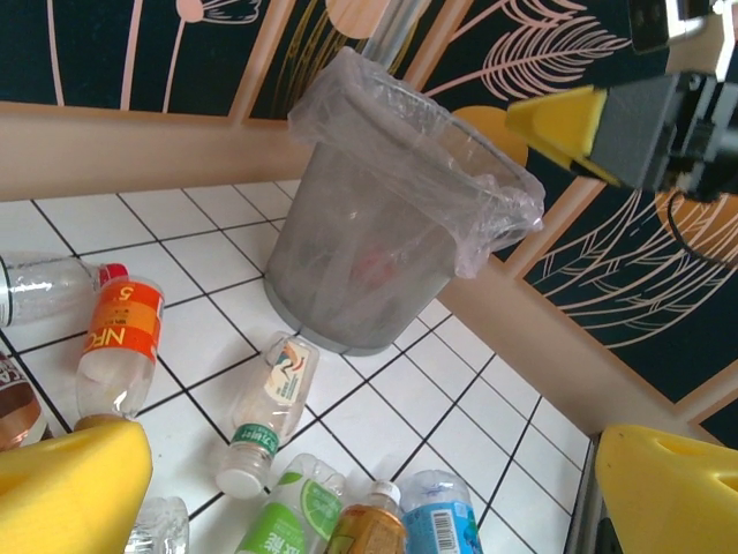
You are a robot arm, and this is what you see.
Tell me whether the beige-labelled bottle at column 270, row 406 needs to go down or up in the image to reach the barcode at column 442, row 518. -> down
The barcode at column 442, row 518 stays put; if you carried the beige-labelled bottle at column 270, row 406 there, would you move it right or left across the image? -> right
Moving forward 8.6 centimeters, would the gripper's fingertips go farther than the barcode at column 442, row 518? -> no
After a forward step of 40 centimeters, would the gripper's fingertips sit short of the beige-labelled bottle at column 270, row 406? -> no
